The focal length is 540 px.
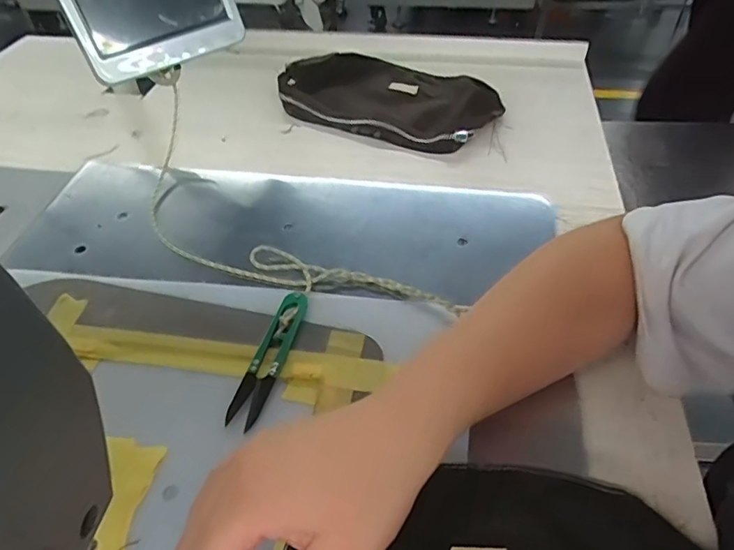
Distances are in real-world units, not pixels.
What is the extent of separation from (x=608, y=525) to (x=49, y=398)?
270mm

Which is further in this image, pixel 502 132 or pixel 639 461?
pixel 502 132

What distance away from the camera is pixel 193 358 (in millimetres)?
371

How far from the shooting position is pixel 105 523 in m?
0.297

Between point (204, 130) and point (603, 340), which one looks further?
point (204, 130)

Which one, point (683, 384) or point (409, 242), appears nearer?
point (683, 384)

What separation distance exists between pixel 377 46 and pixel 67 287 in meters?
0.518

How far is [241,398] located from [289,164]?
0.311 meters

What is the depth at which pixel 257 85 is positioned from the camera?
64.6 centimetres

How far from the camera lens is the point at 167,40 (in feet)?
1.633

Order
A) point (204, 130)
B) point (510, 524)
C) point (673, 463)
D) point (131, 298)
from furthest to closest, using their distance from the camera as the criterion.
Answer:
point (204, 130) > point (131, 298) > point (673, 463) > point (510, 524)

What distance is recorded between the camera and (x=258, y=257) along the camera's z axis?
43.4cm

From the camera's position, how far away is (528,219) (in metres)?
0.478

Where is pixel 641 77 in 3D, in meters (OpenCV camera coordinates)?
(1.257, -0.902, 2.467)

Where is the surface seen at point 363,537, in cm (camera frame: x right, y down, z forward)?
(-0.1, 10.7, 22.0)

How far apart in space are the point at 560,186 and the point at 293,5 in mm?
2244

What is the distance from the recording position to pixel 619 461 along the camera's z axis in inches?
12.92

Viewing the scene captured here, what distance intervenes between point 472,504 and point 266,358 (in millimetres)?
161

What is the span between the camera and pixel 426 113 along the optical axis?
0.599m

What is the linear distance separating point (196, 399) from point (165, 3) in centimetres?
36.6

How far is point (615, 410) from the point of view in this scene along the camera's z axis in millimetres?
348

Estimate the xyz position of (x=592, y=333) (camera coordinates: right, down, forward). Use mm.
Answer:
(134, 35, 321)

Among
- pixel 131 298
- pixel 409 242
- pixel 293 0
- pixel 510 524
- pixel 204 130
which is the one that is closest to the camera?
pixel 510 524
